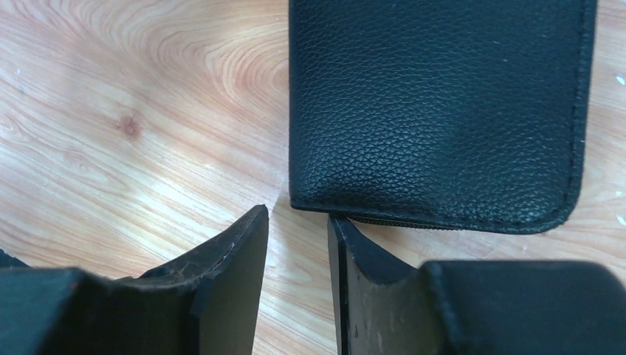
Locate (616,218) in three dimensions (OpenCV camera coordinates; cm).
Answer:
(12.0, 1.7, 12.3)

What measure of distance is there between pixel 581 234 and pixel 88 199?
0.835 ft

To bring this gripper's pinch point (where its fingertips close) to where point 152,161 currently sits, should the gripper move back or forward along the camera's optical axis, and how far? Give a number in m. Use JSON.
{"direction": "forward", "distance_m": 0.030}

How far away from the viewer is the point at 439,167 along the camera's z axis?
12.4 cm

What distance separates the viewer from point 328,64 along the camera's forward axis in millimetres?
136

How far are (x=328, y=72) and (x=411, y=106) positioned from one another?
38mm

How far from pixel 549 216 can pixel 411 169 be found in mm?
51

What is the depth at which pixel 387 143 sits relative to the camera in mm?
129

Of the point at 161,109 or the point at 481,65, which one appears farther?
the point at 161,109

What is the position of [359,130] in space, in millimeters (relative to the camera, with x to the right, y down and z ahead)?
(21, -19, 132)

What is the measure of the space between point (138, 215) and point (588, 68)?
22.2 centimetres

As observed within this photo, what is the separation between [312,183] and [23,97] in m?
0.205

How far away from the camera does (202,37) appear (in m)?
0.166

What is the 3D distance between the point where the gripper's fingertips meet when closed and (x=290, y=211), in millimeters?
10

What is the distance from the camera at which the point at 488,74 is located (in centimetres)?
11.9

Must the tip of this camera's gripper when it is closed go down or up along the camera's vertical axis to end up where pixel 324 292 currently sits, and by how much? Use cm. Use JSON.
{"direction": "down", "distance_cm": 4.0}

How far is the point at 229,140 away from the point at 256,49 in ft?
0.157

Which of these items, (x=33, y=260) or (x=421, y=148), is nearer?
(x=421, y=148)

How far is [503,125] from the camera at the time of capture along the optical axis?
0.388 ft

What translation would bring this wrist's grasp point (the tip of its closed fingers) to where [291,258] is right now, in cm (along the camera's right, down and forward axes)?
(-0.3, 2.4, 1.1)

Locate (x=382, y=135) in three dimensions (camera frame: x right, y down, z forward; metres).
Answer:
(0.030, -0.016, 0.130)

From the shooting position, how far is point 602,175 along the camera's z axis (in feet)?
0.404

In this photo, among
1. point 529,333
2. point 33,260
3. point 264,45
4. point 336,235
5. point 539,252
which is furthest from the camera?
point 33,260

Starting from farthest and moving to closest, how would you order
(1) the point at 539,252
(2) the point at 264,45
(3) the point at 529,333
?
(2) the point at 264,45
(1) the point at 539,252
(3) the point at 529,333

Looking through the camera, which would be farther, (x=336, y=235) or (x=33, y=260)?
(x=33, y=260)

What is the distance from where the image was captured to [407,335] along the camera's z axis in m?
0.043

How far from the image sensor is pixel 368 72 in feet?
0.431
